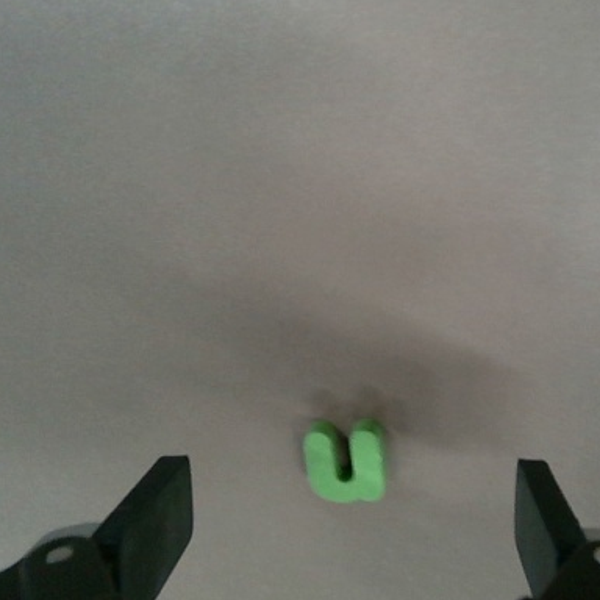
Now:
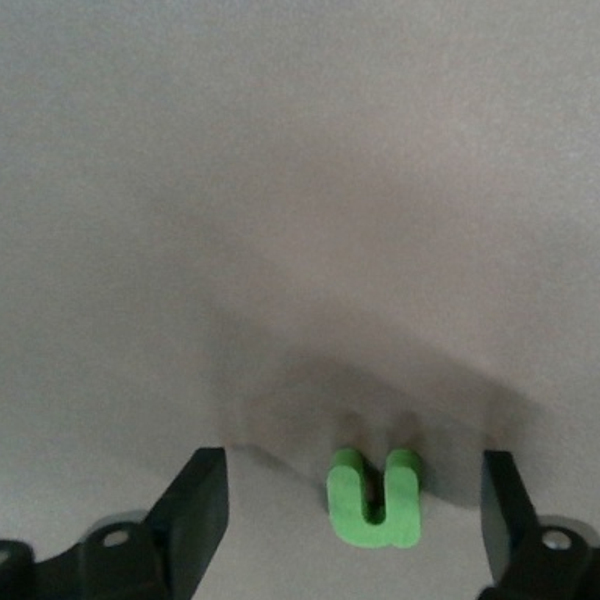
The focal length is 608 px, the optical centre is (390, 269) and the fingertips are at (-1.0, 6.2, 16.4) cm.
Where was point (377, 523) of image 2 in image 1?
[347, 481]
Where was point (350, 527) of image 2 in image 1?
[324, 485]
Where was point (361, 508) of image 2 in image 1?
[333, 469]
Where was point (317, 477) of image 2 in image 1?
[296, 440]
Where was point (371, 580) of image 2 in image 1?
[342, 528]
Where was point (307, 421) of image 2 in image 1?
[282, 393]
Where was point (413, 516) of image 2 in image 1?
[377, 474]
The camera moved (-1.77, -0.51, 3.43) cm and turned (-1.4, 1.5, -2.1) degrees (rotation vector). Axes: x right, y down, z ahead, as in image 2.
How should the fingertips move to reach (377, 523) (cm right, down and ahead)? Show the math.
Same point in image 1: (347, 481)
Lens distortion: small
With the camera's turn undone = (347, 481) rotated by (1.4, -1.5, 2.1) degrees = (324, 463)
Parallax in y = 463 − 523 = -60 px
Pixels from centre = 463 − 269 = 194 px
Depth = (focal length × move down − pixels from centre × move ahead) / parallax = (608 × (-0.51) − 194 × 3.43) / (-60) = (-310.08 − 665.42) / (-60) = -975.5 / (-60) = 16.3 cm
Right of the camera = (x − centre x) × depth / focal length = (377 − 390) × 16.3 / 608 = -0.3 cm
Down from the camera = (y − centre y) × depth / focal length = (523 − 269) × 16.3 / 608 = 6.8 cm
From the fingertips = (right, down, depth) − fingertips = (-0.3, 6.8, 16.3) − (-1.0, 6.2, 16.4) = (0.7, 0.6, -0.1) cm
Would closing now pinch that exact spot? yes
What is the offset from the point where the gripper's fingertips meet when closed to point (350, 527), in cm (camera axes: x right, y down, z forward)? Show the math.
Same point in image 1: (324, 485)
Lens distortion: small
With the camera's turn undone = (324, 485) rotated by (1.4, -1.5, 2.1) degrees = (301, 466)
Parallax in y = 466 − 527 = -61 px
Pixels from centre = 466 − 269 = 197 px
Depth = (focal length × move down − pixels from centre × move ahead) / parallax = (608 × (-0.51) − 197 × 3.43) / (-61) = (-310.08 − 675.71) / (-61) = -985.79 / (-61) = 16.2 cm
Right of the camera = (x − centre x) × depth / focal length = (350 − 390) × 16.2 / 608 = -1.1 cm
Down from the camera = (y − centre y) × depth / focal length = (527 − 269) × 16.2 / 608 = 6.9 cm
From the fingertips = (right, down, depth) − fingertips = (-1.1, 6.9, 16.2) − (-1.0, 6.2, 16.4) = (-0.1, 0.7, -0.2) cm
Would closing now pinch that exact spot? yes
